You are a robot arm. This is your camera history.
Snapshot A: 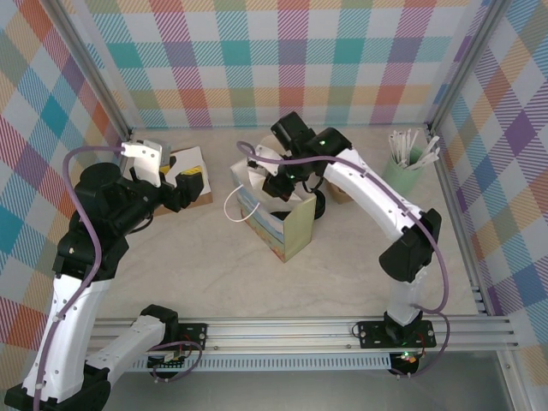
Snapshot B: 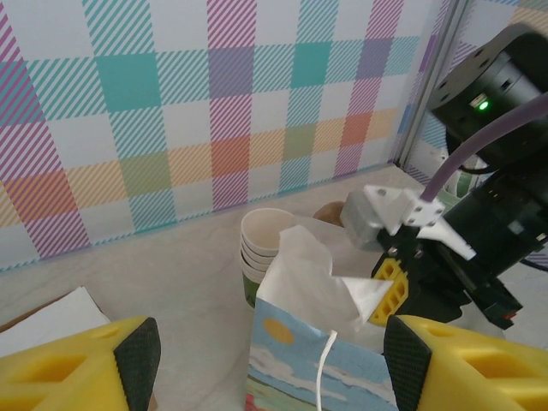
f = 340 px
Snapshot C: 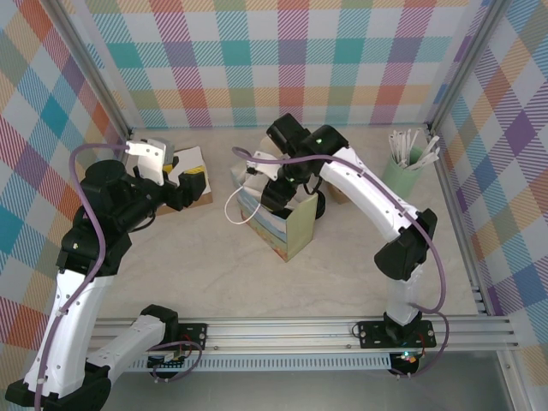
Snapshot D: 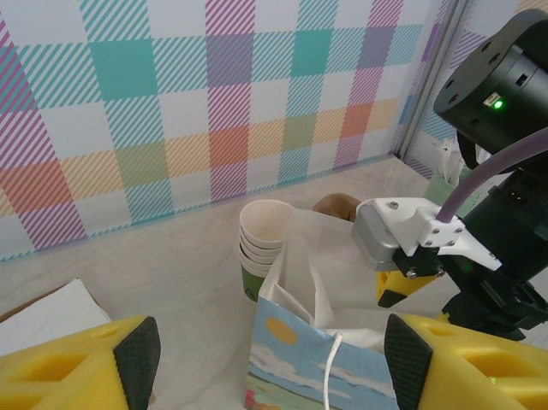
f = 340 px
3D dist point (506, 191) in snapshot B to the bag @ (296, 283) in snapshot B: 167 millimetres
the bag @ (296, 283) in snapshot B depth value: 285 millimetres
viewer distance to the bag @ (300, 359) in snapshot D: 291 millimetres
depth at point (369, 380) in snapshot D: 269 millimetres
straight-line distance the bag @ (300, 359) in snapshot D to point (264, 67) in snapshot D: 522 millimetres
